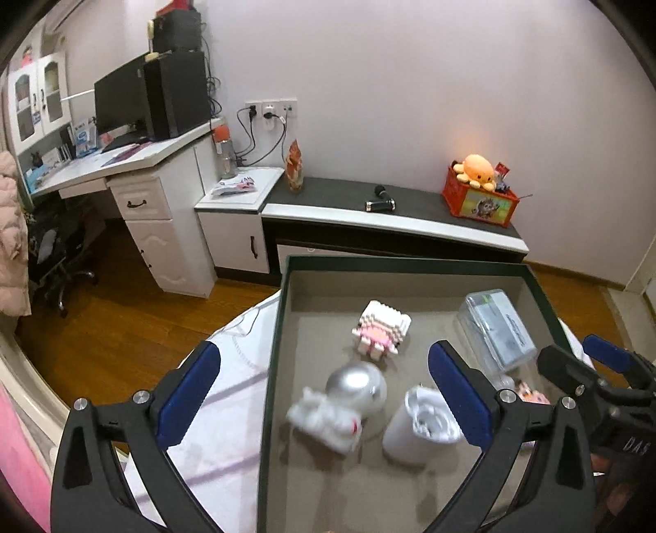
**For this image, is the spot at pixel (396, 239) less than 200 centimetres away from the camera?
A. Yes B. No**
A. Yes

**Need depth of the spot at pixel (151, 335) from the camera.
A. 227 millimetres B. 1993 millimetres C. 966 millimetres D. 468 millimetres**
C. 966 millimetres

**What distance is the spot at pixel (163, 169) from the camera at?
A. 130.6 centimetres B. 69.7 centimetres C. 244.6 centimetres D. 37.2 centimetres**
B. 69.7 centimetres

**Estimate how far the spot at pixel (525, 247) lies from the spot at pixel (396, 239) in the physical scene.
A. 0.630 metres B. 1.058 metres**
A. 0.630 metres

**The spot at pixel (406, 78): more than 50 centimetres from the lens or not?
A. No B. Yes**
B. Yes

